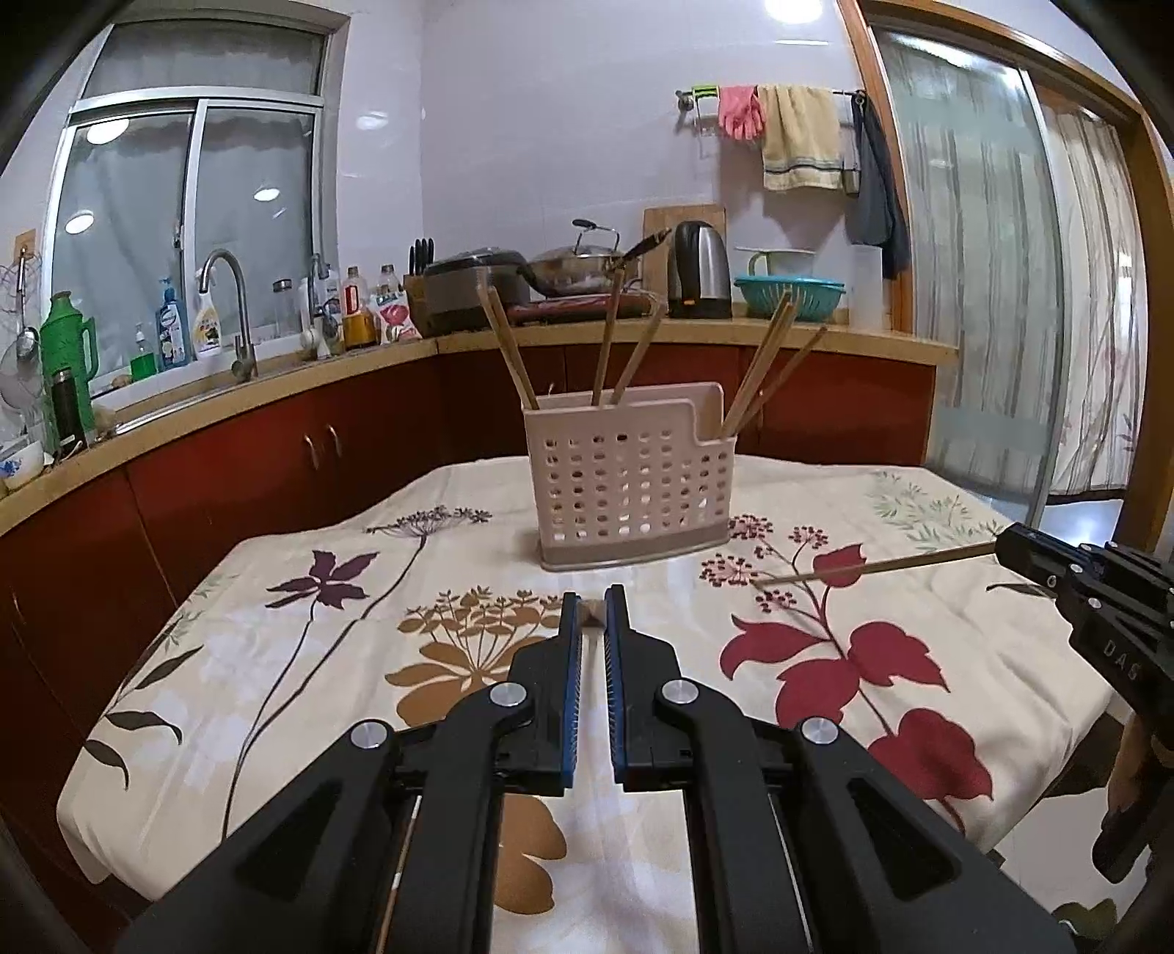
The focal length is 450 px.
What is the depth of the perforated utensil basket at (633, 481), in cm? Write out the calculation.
Actual span ≈ 17.9 cm
Edges: (533, 485), (733, 463)
Apparent span = √((733 - 533)² + (485 - 463)²) = 201 px
Depth = focal length · actual span / apparent span = 450 · 17.9 / 201 = 40.1 cm
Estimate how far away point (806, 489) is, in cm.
51.8
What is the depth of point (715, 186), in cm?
108.1
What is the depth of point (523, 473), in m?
0.67
